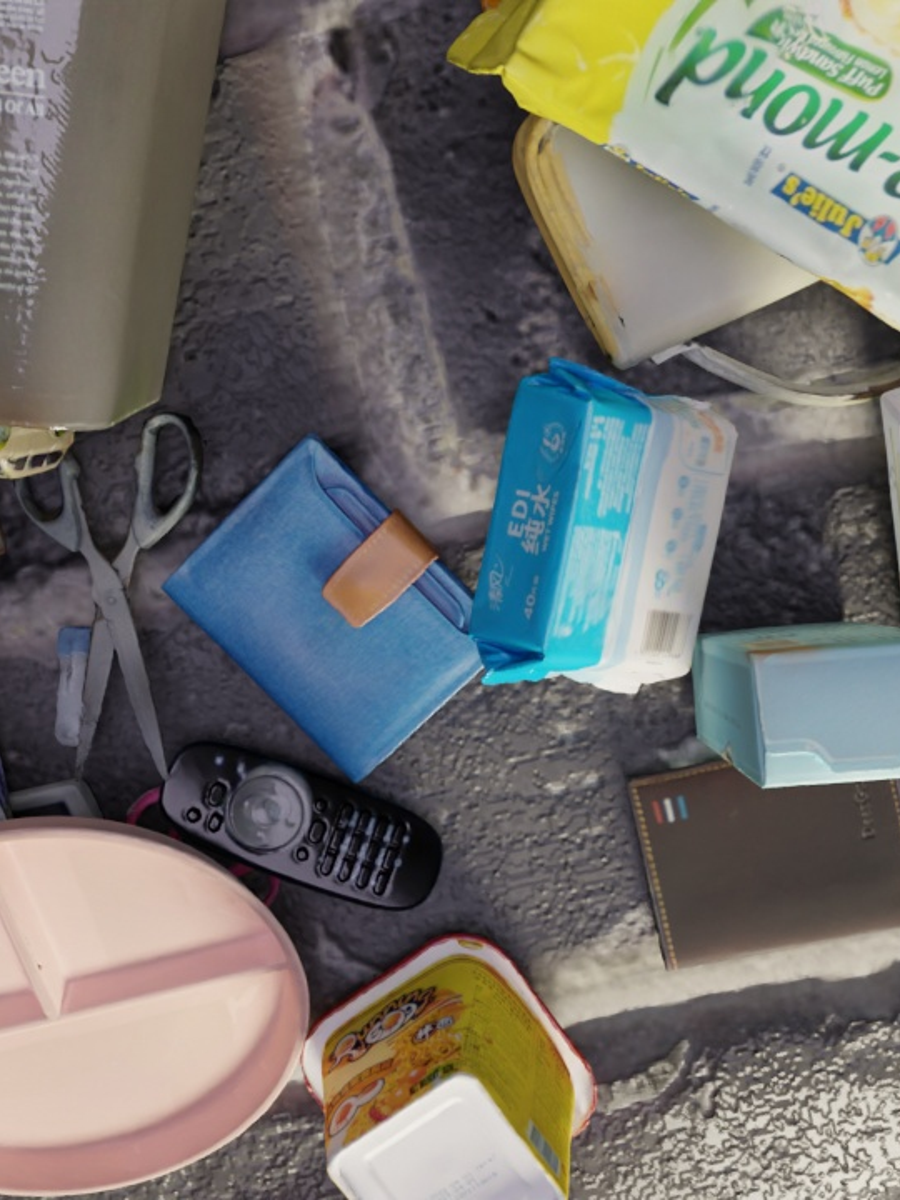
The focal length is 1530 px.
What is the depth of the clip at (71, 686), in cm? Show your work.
Opposite edges: (74, 626), (65, 746)
Real size parallel to the image plane ≈ 5.7 cm
Size in the image = √((74 - 65)² + (746 - 626)²) = 120 px
Distance = focal length × real size / size in the image = 1530 × 5.7 / 120 = 72.7 cm
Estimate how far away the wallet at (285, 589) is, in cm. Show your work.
Opposite edges: (234, 510), (434, 715)
Real size parallel to the image plane ≈ 13.1 cm
Size in the image = √((434 - 234)² + (715 - 510)²) = 286 px
Distance = focal length × real size / size in the image = 1530 × 13.1 / 286 = 70.1 cm
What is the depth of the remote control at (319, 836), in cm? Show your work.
Opposite edges: (163, 781), (439, 872)
Real size parallel to the image plane ≈ 13.6 cm
Size in the image = √((439 - 163)² + (872 - 781)²) = 291 px
Distance = focal length × real size / size in the image = 1530 × 13.6 / 291 = 71.5 cm
